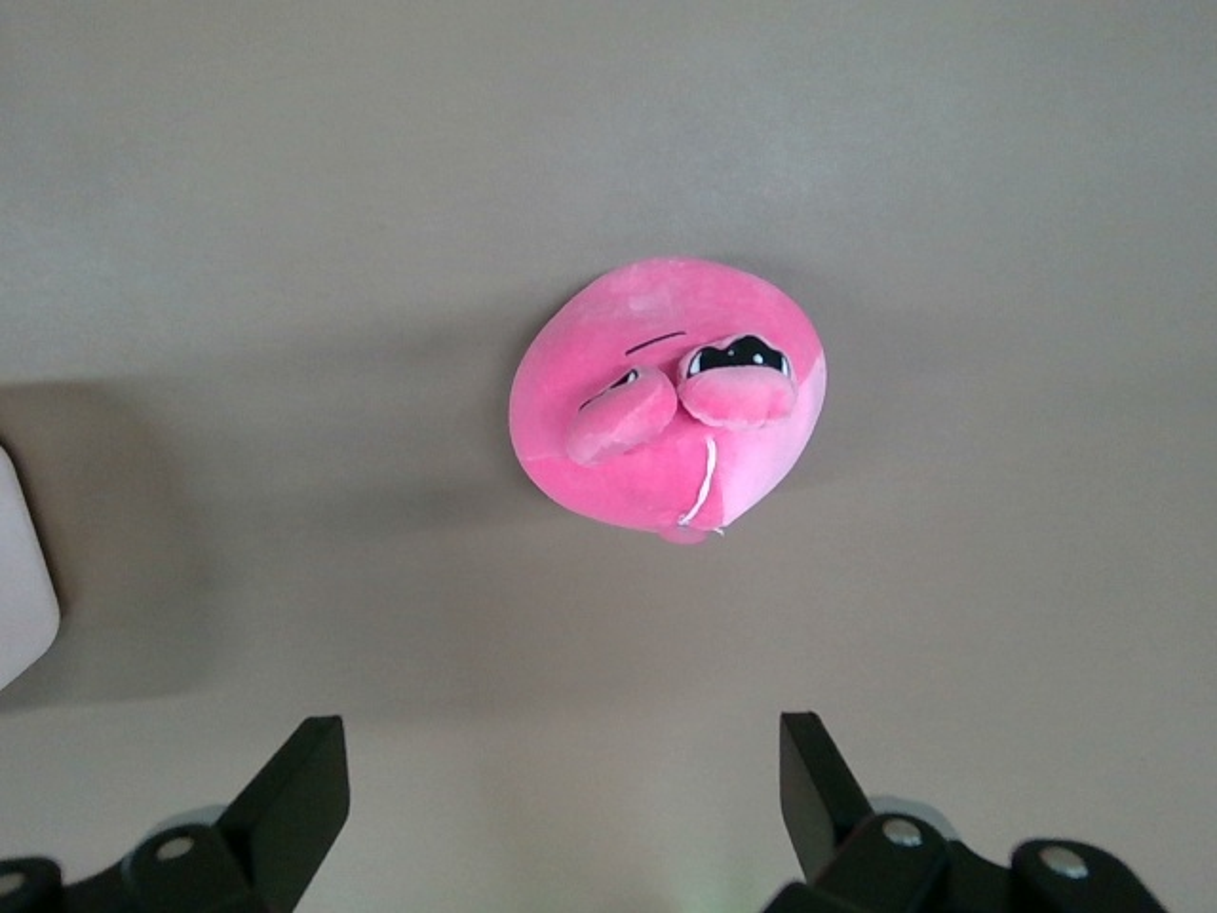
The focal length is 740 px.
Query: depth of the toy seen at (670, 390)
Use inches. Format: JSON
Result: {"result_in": 13.4}
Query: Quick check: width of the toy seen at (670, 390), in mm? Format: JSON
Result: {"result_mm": 168}
